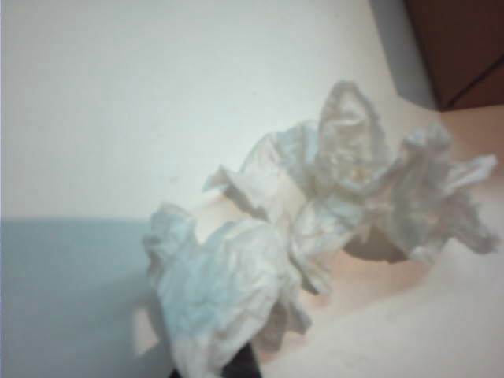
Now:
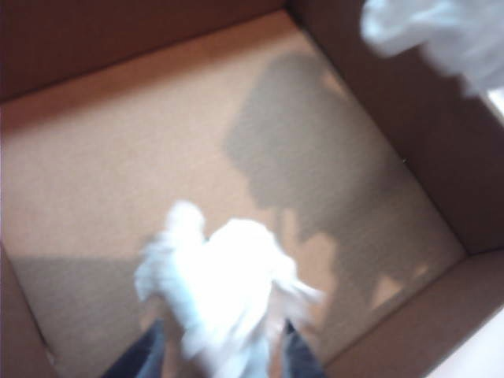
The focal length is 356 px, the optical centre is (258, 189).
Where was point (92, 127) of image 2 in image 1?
out of view
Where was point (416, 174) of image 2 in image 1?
out of view
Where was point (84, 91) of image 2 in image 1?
out of view
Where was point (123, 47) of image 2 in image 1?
out of view
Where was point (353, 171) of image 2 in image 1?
out of view
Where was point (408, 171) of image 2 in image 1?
out of view
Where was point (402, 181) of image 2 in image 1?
out of view
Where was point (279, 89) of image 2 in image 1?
out of view
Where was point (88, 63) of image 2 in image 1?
out of view
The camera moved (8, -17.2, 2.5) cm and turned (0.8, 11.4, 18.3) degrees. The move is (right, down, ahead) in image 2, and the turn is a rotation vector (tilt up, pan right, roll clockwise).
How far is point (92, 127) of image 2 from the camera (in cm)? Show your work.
In image 1: out of view, so can't triangulate
Depth ≈ 17.7 cm
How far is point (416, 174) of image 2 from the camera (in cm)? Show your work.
In image 1: out of view, so can't triangulate
Depth ≈ 19.9 cm
